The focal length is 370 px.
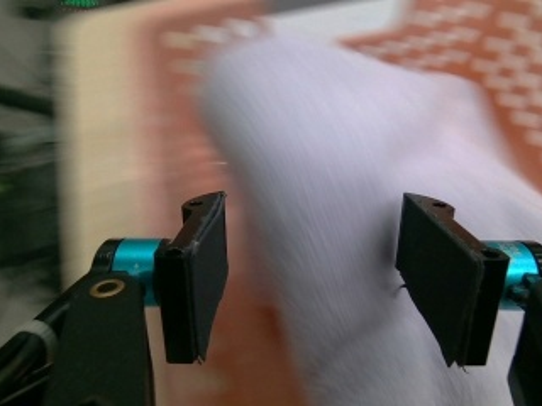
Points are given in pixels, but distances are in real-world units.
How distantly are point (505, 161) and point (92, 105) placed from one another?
0.953 feet

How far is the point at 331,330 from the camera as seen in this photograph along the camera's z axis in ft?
0.428

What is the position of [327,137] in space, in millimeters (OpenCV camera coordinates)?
(19, -22, 126)

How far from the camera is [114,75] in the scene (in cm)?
29.4

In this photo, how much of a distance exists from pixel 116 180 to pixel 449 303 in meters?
0.221

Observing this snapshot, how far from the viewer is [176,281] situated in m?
0.074

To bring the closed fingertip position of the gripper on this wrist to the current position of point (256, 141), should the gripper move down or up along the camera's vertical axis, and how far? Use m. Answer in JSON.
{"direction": "up", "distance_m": 0.028}

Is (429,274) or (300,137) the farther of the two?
(300,137)

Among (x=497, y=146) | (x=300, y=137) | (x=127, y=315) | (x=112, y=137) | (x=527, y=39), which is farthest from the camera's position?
(x=112, y=137)

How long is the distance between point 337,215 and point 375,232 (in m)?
0.017

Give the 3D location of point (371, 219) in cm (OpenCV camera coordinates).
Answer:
(3.6, 0.6, 12.9)

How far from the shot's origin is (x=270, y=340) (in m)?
0.185

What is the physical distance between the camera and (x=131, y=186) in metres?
0.242

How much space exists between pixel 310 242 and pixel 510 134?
7.34 inches

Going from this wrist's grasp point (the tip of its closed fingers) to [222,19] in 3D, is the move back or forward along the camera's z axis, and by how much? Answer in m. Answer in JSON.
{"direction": "forward", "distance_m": 0.078}

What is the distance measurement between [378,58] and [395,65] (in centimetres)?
1.4

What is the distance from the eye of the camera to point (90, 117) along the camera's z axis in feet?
0.900

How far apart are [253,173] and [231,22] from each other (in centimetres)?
11.0

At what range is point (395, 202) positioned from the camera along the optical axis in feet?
0.452

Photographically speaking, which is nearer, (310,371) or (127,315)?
(127,315)

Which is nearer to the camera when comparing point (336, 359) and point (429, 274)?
point (429, 274)

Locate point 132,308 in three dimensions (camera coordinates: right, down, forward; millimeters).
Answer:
(-23, 18, 62)

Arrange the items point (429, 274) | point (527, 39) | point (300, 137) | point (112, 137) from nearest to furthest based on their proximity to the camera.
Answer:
point (429, 274) < point (300, 137) < point (527, 39) < point (112, 137)

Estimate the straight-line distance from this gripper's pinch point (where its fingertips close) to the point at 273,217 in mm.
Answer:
16

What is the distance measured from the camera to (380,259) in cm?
13.2

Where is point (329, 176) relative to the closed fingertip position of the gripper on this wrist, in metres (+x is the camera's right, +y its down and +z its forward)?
(0.008, -0.016, 0.010)

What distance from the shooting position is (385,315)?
13.4 centimetres
